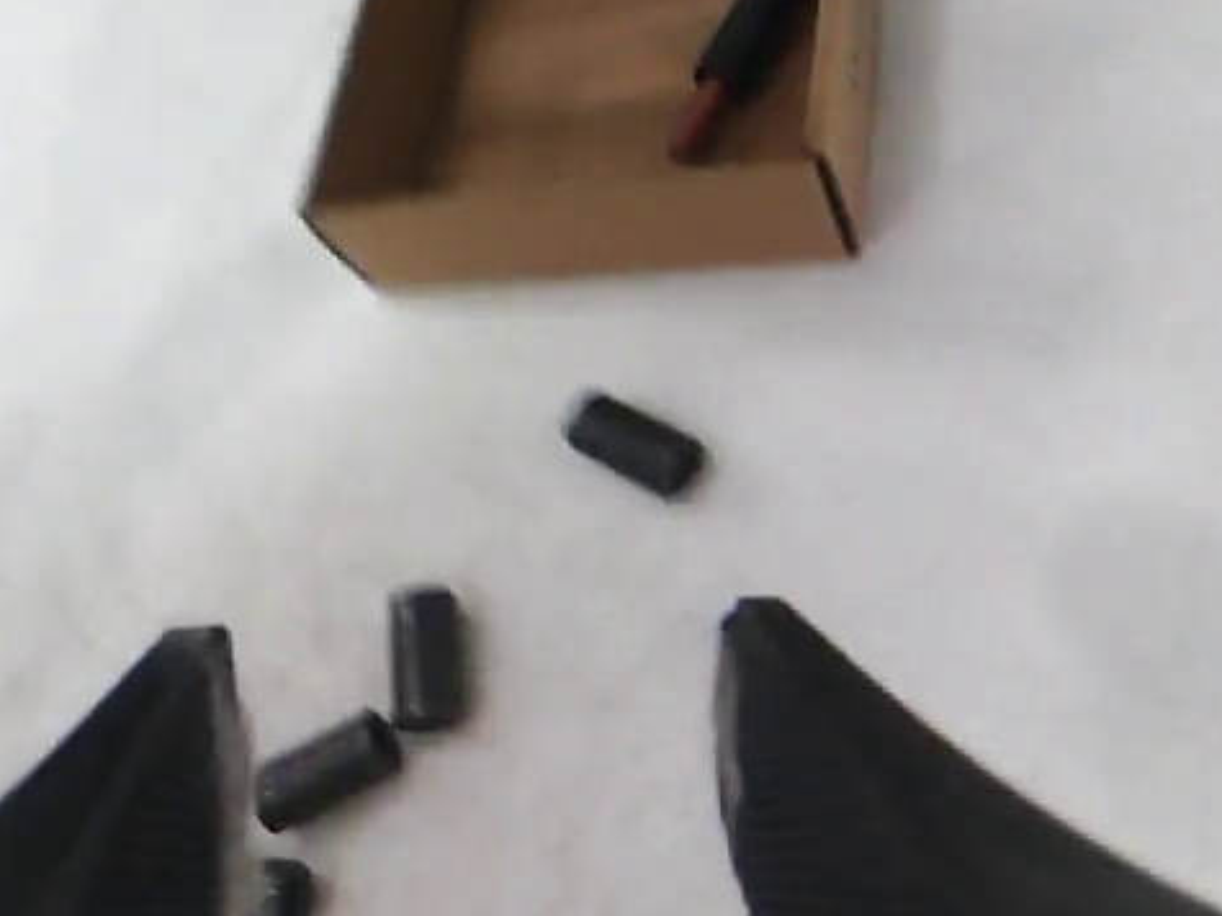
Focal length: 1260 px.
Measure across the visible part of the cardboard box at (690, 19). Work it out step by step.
Actual size ≈ 13.9 cm
Endpoints: (352, 41), (879, 7)
Apparent size = sqrt((879 - 352)^2 + (41 - 7)^2) = 528 px
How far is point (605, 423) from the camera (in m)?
0.281
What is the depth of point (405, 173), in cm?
36.2
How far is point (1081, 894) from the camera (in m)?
0.073
